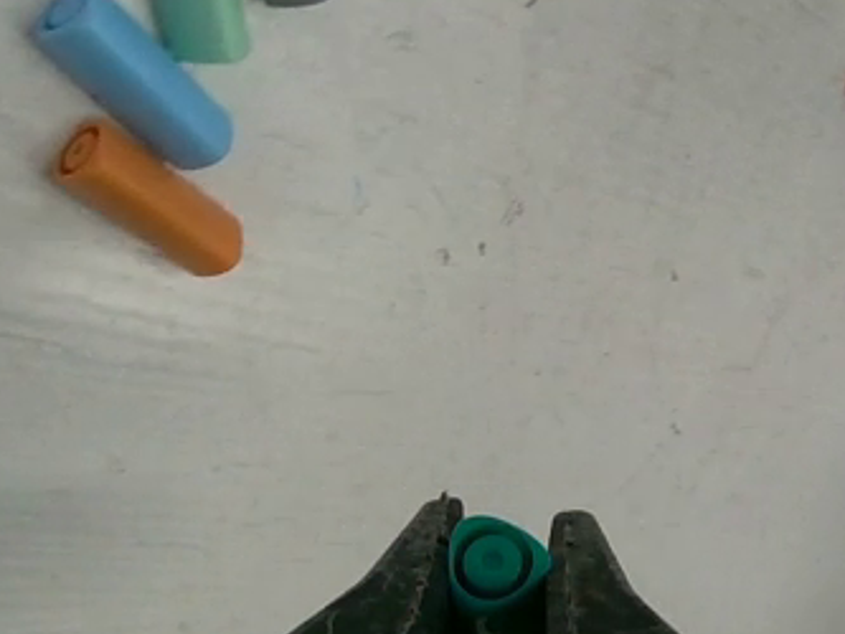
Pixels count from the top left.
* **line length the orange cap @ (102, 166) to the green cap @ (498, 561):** 89 millimetres
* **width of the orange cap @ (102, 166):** 11 millimetres
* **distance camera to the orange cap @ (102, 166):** 151 millimetres
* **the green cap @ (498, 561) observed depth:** 120 millimetres
